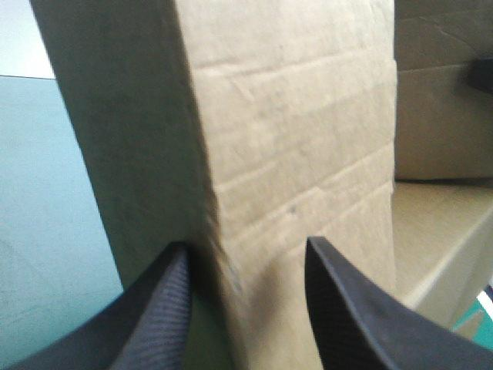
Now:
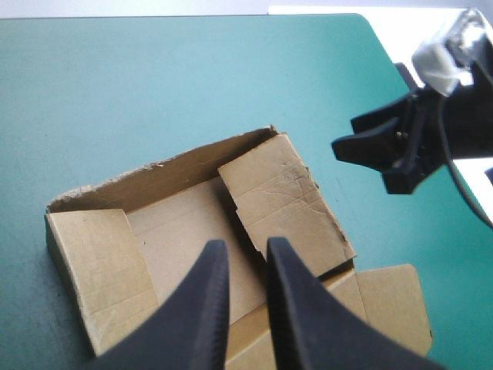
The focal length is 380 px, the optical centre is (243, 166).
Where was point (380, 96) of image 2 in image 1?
hidden
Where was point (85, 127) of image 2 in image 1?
hidden
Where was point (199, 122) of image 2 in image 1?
hidden
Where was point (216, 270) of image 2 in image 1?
on the gripper
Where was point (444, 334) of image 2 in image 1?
out of view
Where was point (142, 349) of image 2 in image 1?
on the gripper
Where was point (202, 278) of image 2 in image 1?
on the gripper
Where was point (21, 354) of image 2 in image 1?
out of view
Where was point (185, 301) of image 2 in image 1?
on the gripper
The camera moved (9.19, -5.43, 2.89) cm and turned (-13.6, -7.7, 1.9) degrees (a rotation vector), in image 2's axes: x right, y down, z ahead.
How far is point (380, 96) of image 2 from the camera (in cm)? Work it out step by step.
Same point in image 1: hidden, so can't triangulate
Estimated depth ≈ 78.7 cm
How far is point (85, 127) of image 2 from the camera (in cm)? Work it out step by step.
Same point in image 1: hidden, so can't triangulate
Estimated depth ≈ 50.1 cm
